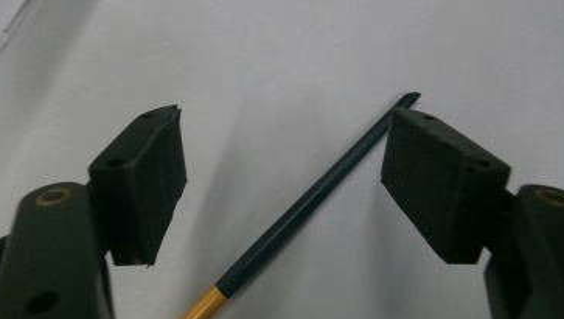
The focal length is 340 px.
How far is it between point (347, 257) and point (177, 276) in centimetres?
6.5

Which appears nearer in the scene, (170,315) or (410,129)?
(410,129)

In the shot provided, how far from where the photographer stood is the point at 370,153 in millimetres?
138

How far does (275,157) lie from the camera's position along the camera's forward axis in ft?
0.447

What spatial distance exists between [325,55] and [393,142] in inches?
2.21

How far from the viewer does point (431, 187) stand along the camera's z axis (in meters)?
0.090

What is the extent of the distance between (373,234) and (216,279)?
6.3 cm

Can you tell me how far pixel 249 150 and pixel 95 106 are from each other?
6.7 cm

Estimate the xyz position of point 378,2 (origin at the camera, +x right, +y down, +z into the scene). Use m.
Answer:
(0.042, -0.069, 0.151)

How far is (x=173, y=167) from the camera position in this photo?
0.099 metres

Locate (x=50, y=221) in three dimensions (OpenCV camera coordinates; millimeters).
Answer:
(-46, 12, 65)

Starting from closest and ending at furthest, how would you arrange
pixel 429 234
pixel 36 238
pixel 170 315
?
pixel 36 238 → pixel 429 234 → pixel 170 315

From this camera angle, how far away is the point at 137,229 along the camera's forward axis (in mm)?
77

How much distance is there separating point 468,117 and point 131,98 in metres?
0.140

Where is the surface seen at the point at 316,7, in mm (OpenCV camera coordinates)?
(15, -67, 149)

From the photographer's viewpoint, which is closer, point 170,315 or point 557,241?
point 557,241

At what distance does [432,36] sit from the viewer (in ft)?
0.489

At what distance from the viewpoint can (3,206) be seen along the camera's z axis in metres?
0.128

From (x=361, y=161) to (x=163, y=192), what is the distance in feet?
0.261

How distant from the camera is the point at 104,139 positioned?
135 millimetres

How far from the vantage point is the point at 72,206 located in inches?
2.73

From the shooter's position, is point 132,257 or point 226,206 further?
point 226,206

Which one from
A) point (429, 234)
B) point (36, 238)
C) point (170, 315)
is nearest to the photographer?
point (36, 238)
